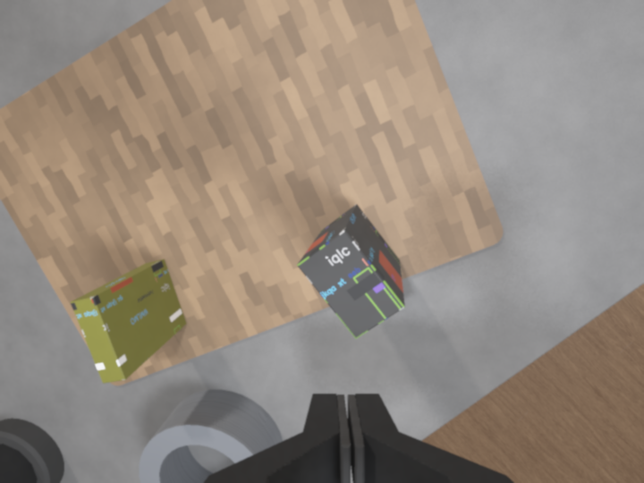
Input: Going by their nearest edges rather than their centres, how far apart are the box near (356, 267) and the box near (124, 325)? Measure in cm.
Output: 13.6 cm
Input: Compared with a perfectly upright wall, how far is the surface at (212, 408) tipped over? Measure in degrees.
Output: 0 deg
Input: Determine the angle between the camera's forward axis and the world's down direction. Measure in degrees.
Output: 16 deg
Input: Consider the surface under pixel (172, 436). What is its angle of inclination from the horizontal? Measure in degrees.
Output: 0 deg
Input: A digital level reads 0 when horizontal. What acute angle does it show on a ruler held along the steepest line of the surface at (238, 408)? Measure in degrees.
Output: 90 deg
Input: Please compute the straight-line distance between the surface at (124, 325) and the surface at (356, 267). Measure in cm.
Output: 17.0 cm
